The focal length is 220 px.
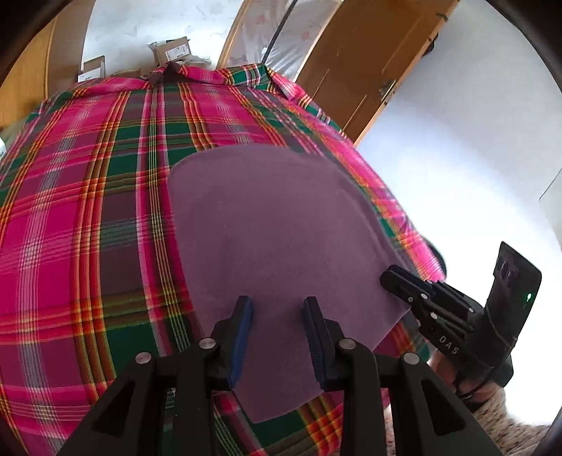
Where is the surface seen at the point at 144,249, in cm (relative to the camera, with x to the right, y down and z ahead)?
(-10.8, 0.3, 15.1)

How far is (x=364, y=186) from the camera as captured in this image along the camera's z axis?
36.3 cm

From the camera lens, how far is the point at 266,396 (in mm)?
103

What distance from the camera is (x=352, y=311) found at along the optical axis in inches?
6.14

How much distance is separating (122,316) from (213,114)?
1.118 feet

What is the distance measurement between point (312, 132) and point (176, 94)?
0.993ft

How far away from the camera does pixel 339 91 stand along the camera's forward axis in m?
1.178

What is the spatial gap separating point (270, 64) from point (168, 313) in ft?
6.639

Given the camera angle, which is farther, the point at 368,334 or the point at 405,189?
the point at 405,189

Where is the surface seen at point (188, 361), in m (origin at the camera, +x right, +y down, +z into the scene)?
(-0.032, 0.041, 0.065)

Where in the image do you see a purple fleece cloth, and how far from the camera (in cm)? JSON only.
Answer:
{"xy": [274, 225], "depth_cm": 15.7}

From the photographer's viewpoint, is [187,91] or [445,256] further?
[445,256]

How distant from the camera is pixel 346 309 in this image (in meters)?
0.154

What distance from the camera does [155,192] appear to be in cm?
18.3

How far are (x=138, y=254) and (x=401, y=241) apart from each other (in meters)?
0.352

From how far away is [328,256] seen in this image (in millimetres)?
167

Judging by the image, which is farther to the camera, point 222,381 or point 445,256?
point 445,256

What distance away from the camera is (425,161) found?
1066mm
